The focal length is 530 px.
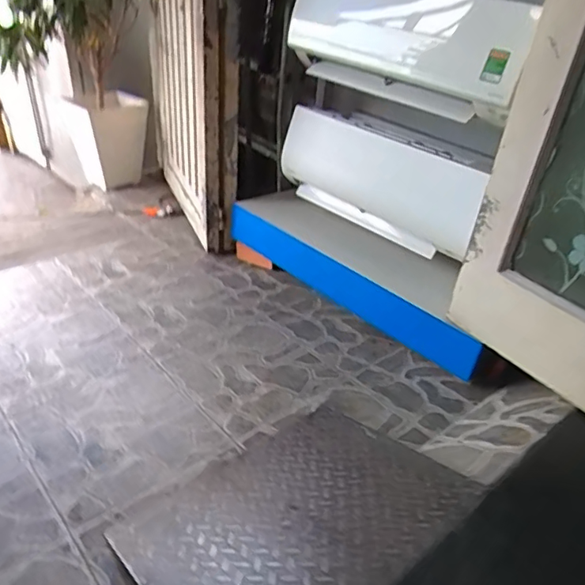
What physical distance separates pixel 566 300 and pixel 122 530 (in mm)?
1087

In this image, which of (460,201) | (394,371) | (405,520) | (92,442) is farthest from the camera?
(394,371)

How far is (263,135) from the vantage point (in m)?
2.235

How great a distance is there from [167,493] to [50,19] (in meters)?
2.184

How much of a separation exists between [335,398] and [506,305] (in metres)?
0.499

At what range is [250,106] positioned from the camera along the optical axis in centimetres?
228.6

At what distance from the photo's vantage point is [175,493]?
1.113 m

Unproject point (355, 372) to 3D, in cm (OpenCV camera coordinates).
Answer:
(18.0, 23.1, 151.5)

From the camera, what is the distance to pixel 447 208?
150.3cm

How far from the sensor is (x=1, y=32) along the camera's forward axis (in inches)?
95.15

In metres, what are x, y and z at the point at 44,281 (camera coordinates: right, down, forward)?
(-0.890, -0.041, 1.899)

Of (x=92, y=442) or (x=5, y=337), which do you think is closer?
(x=92, y=442)

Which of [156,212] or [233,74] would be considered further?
[156,212]

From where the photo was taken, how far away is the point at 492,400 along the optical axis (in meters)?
1.435

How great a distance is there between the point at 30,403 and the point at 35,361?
16.9 centimetres

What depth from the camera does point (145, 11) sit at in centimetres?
253.4

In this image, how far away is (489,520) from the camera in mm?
949

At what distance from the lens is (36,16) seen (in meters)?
2.359

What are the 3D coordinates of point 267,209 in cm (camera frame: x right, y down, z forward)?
(-10.7, -35.4, 227.8)

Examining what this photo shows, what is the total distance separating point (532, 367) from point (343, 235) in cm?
89.0

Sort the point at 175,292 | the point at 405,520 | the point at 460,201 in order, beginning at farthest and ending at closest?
1. the point at 175,292
2. the point at 460,201
3. the point at 405,520

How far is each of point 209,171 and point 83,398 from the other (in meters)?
0.923

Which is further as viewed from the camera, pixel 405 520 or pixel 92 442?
pixel 92 442
